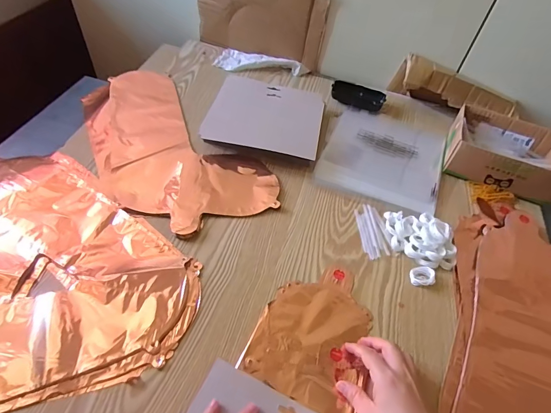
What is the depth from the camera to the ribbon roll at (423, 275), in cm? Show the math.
Opposite edges: (409, 276), (435, 276)
True span across the line of sight ≈ 3.6 cm
Span in the image = 435 - 409 = 26 px
Focal length ≈ 350 px
Distance = focal length × true span / span in the image = 350 × 3.6 / 26 = 48.5 cm
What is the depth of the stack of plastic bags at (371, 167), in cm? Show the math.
Opposite edges: (324, 147), (439, 181)
True span across the line of sight ≈ 21.9 cm
Span in the image = √((439 - 324)² + (181 - 147)²) = 120 px
Distance = focal length × true span / span in the image = 350 × 21.9 / 120 = 63.9 cm
